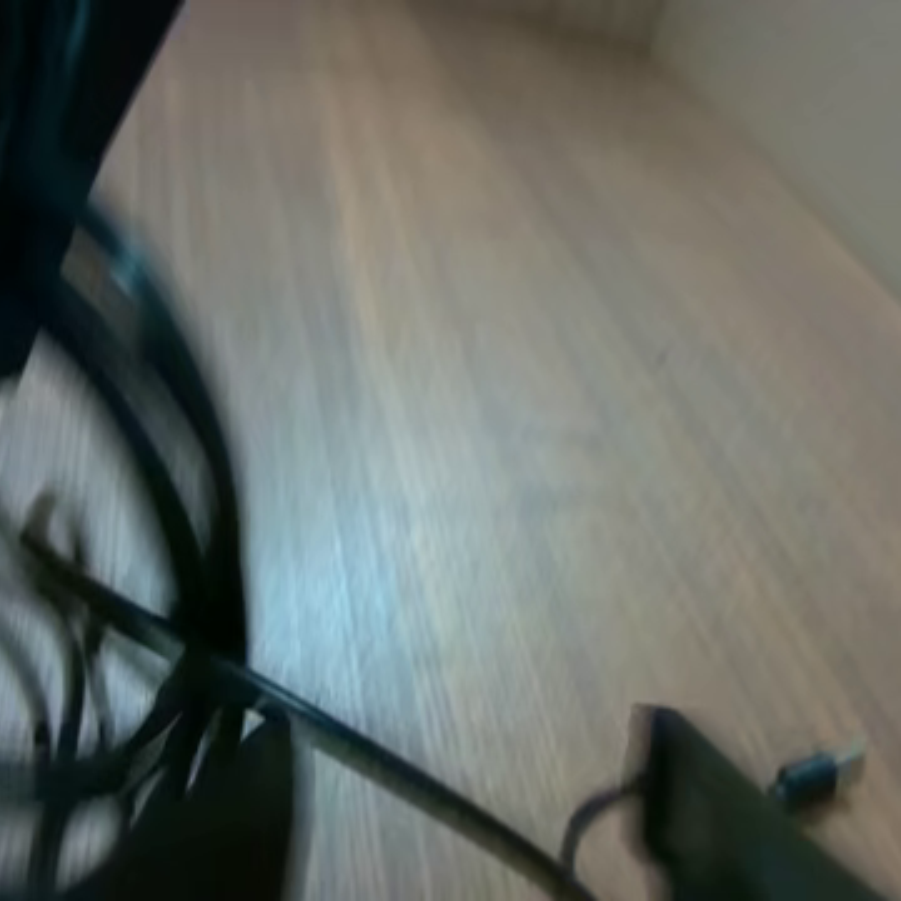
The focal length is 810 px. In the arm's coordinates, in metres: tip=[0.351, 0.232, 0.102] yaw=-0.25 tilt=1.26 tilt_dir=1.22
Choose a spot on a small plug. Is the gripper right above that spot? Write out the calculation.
Small plug: at (809, 777)
Going straight down, the gripper lands: below the image
Gap right in the image: about 0.143 m
Gap up in the image: about 0.069 m
Image right, in the arm's axes = (cos(yaw), sin(yaw)) = (cos(-0.25), sin(-0.25)) = (0.969, -0.247)
Image up, in the arm's axes = (-sin(yaw), cos(yaw)) = (0.247, 0.969)
Move = gap right * image right + gap up * image up = 0.143 * (0.969, -0.247) + 0.069 * (0.247, 0.969) = (0.156, 0.032) m
Goal = tip + move = (0.351, 0.232) + (0.156, 0.032) = (0.507, 0.264) m
Distance to move = sqrt(0.156^2 + 0.032^2) = 0.159 m
Lined up (within 0.02 m)? 0.159 >= 0.02, so no
